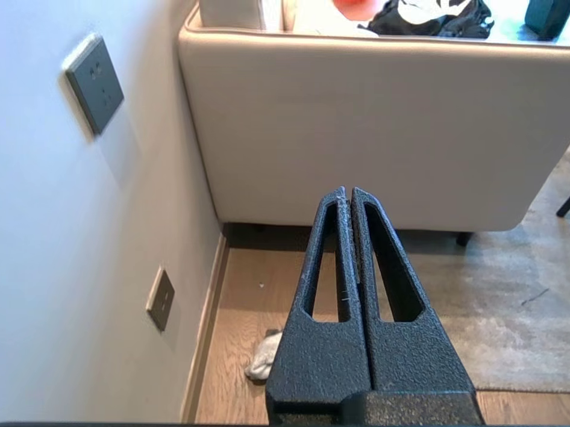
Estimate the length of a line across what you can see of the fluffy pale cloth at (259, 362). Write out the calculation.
Physical size ≈ 11.1 cm
Edge pixels: (254, 379), (269, 333)
Size in the image = sqrt((269 - 254)^2 + (379 - 333)^2) = 48 px
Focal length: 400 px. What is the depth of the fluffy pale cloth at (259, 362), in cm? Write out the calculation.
Distance = focal length * physical size / size in the image = 400 * 11.1 / 48 = 92.5 cm
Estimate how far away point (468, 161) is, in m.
0.902
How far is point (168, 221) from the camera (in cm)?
71.8
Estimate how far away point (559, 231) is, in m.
1.294
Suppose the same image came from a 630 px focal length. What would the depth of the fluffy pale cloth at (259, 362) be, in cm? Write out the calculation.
Distance = focal length * physical size / size in the image = 630 * 11.1 / 48 = 145.7 cm
